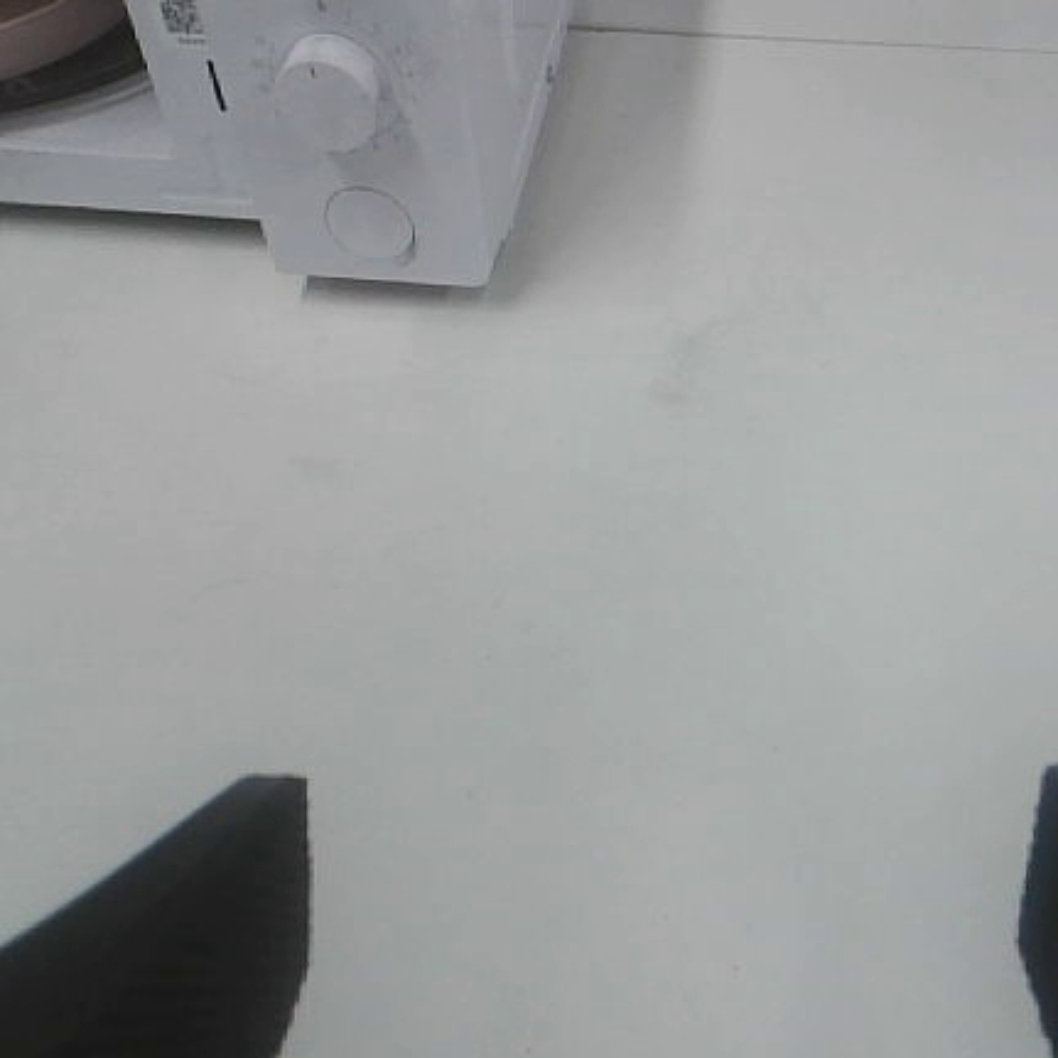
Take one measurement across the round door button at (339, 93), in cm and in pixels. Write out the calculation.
Physical size ~ 3.7 cm
Endpoints: (273, 93), (379, 93)
Size in the image = 379 - 273 = 106 px
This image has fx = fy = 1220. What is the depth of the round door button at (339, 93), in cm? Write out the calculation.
Depth = focal length * physical size / size in the image = 1220 * 3.7 / 106 = 42.6 cm
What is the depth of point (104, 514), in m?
0.440
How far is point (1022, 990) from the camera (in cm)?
33.2
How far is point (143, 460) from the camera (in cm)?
45.7
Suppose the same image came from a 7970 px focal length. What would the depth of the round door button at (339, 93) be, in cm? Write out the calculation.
Depth = focal length * physical size / size in the image = 7970 * 3.7 / 106 = 278.2 cm
